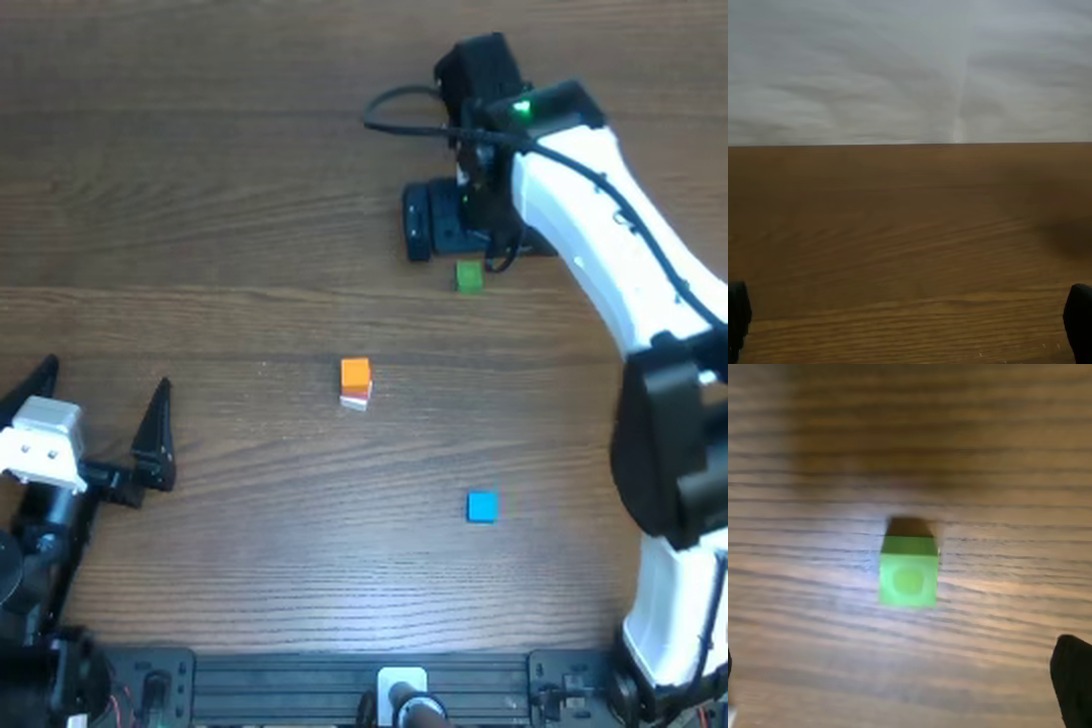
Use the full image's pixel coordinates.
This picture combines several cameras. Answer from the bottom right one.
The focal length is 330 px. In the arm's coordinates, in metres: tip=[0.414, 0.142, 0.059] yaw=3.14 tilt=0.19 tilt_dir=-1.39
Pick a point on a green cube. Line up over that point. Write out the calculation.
Green cube: pixel (908, 572)
Going straight down, the gripper lands at: (895, 582)
Offset right in the picture ≈ 0.006 m
Offset up in the picture ≈ 0.004 m
Picture right, in the arm's axes = (cos(yaw), sin(yaw)) = (cos(3.14), sin(3.14)) = (-1.000, 0.002)
Picture up, in the arm's axes = (-sin(yaw), cos(yaw)) = (-0.002, -1.000)
Move = offset right · picture right + offset up · picture up = 0.006 · (-1.000, 0.002) + 0.004 · (-0.002, -1.000) = (-0.006, -0.004) m
Target = tip + move = (0.414, 0.142) + (-0.006, -0.004) = (0.408, 0.138) m
Length of the move = √((-0.006)² + (-0.004)²) = 0.007 m
Already lined up (within 0.02 m)? 0.007 < 0.02, so yes
